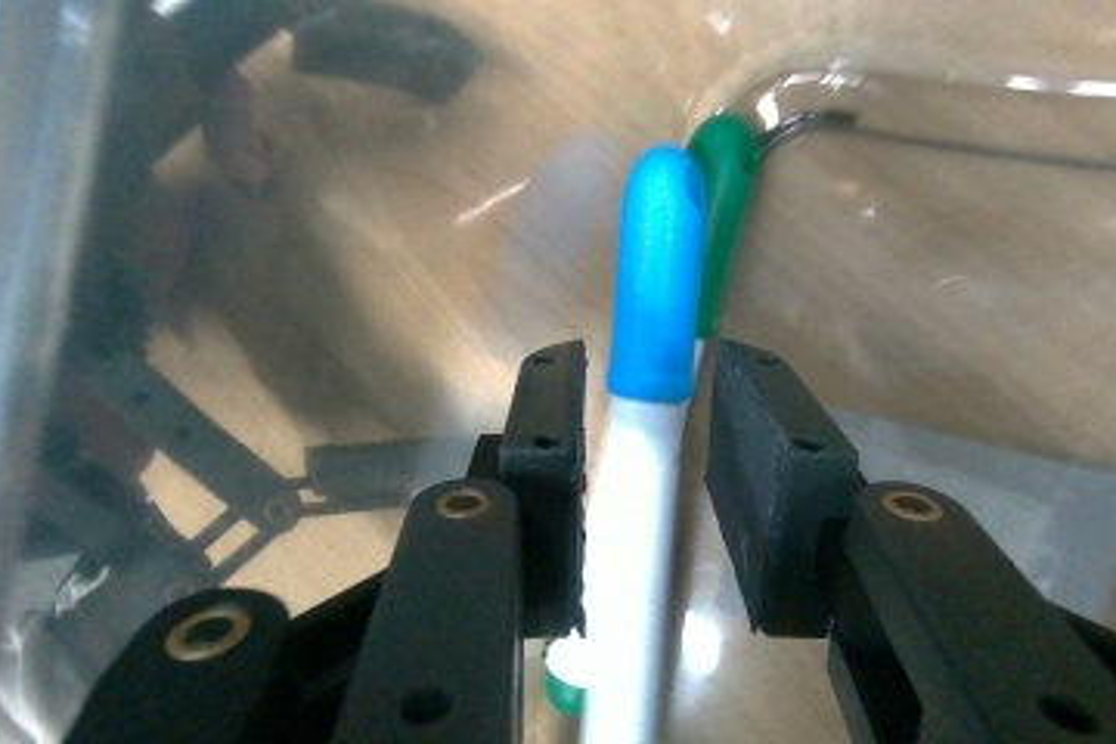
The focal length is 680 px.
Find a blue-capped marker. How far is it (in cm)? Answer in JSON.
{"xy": [661, 221], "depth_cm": 12.3}
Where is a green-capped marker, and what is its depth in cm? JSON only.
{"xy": [720, 147], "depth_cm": 13.7}
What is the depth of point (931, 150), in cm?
14.4
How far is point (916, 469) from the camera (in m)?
0.144
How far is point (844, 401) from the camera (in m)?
0.149
